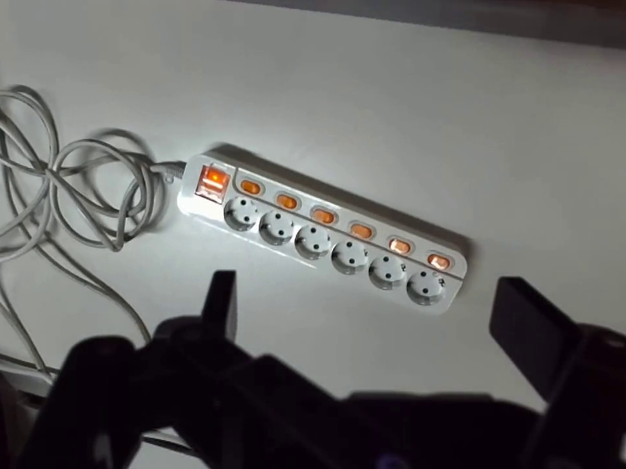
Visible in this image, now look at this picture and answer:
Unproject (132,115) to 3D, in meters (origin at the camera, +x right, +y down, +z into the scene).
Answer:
(-0.210, -0.138, 0.542)

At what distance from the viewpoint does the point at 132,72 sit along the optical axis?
0.529m

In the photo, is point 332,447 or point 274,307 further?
point 274,307

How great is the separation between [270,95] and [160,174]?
0.526ft

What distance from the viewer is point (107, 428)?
0.282 feet

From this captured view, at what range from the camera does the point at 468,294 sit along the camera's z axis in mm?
543

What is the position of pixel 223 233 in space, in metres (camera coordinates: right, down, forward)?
(-0.107, -0.001, 0.563)

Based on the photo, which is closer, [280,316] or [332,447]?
[332,447]

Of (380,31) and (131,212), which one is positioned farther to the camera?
(131,212)

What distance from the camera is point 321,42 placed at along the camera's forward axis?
0.496 m

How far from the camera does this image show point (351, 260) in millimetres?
520

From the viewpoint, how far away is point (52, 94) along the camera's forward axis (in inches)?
21.59

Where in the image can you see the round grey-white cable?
(50,172)

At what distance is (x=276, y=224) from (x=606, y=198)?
0.333m

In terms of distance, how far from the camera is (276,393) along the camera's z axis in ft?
0.287

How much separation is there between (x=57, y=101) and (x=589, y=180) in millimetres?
589

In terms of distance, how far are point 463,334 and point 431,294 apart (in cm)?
7.5

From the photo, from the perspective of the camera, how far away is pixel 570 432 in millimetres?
80
